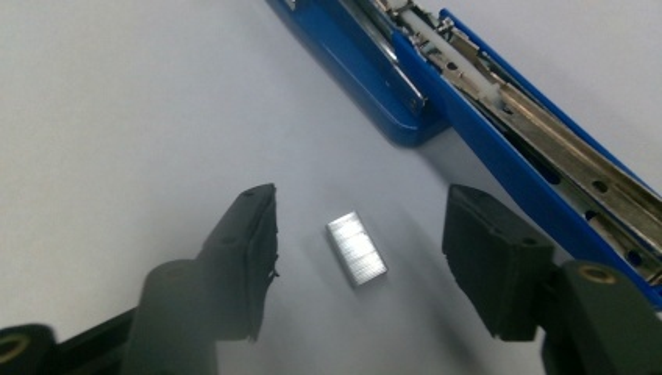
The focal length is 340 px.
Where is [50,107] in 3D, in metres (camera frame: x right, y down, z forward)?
(-0.129, -0.037, 0.155)

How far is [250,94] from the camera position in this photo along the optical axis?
0.505 feet

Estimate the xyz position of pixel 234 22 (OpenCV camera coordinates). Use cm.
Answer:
(-4.9, -8.4, 17.2)

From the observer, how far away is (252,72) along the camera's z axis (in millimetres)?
159

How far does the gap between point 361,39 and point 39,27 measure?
169mm

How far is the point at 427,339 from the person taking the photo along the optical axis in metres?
0.113

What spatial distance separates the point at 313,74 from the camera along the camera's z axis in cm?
15.7

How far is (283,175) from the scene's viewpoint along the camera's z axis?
138 millimetres

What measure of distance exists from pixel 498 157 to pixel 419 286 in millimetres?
51

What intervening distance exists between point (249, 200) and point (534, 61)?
14.8cm

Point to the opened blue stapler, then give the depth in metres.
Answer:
(436, 86), 0.118 metres

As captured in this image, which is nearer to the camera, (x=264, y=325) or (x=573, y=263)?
(x=573, y=263)

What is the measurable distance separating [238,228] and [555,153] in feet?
0.304

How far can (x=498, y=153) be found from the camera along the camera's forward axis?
10.7 centimetres

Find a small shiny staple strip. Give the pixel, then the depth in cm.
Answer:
(356, 249), 12.0 cm

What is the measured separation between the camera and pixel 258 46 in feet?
0.542

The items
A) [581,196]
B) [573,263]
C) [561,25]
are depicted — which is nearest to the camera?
[573,263]

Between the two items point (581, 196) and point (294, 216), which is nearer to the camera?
point (581, 196)

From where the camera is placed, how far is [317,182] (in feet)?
0.447
